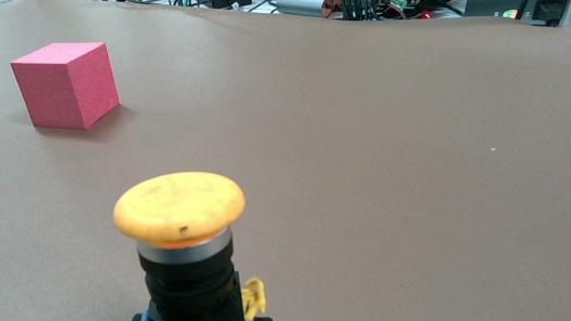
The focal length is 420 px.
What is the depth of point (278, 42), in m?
0.546
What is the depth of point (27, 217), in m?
0.268
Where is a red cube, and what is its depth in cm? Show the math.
Pixel: (66, 82)
Edges: (25, 101), (111, 72)
Apparent size = √((111 - 25)² + (101 - 72)²) = 91 px
Actual size ≈ 8.0 cm
Distance = focal length · actual size / apparent size = 420 · 8.0 / 91 = 36.9 cm
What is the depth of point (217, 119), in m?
0.364
